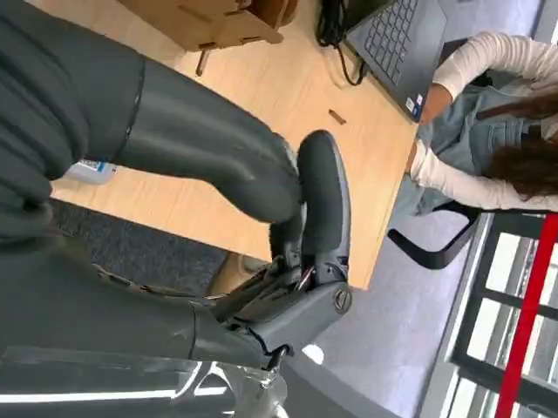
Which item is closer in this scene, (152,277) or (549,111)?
(549,111)

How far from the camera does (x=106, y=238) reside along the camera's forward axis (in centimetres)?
110.2

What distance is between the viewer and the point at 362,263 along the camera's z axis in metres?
0.633

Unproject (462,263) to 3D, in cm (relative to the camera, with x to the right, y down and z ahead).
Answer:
(166.8, 49.6, 329.3)

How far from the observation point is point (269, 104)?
43.7 centimetres

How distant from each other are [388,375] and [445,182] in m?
2.222

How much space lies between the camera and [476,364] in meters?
3.227

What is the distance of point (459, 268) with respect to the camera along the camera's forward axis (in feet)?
10.635

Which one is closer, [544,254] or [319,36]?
[319,36]

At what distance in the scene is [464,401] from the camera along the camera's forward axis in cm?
317.8

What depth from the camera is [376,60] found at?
0.541m

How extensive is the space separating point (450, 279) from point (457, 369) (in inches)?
32.06

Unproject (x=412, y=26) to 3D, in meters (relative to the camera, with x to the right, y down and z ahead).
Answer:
(0.216, -0.295, 0.592)

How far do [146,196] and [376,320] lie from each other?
7.424 ft

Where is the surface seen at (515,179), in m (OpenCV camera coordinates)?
(0.570, -0.070, 0.862)

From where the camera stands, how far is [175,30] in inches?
12.37

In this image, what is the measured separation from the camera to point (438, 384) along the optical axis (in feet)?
10.363

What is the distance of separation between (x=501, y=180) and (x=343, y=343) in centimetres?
153.7

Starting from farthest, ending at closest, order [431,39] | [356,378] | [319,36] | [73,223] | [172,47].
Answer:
[356,378] → [73,223] → [431,39] → [319,36] → [172,47]

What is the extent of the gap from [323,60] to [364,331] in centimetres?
208.9

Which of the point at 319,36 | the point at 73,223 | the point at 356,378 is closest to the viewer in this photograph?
the point at 319,36

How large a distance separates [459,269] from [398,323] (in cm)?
103.1

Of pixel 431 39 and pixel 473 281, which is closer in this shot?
pixel 431 39
